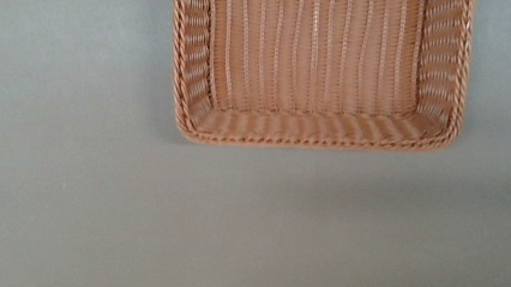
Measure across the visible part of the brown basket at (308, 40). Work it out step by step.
True span ≈ 34.4 cm
Opposite edges: (173, 36), (471, 45)
Apparent span = √((471 - 173)² + (45 - 36)²) = 298 px
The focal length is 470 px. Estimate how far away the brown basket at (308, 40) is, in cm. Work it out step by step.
Distance = focal length × true span / apparent span = 470 × 34.4 / 298 = 54.3 cm
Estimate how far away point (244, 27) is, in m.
0.594
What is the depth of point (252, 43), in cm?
59.8
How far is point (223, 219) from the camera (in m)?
0.645
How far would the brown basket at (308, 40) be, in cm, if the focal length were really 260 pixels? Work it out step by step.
Distance = focal length × true span / apparent span = 260 × 34.4 / 298 = 30.0 cm
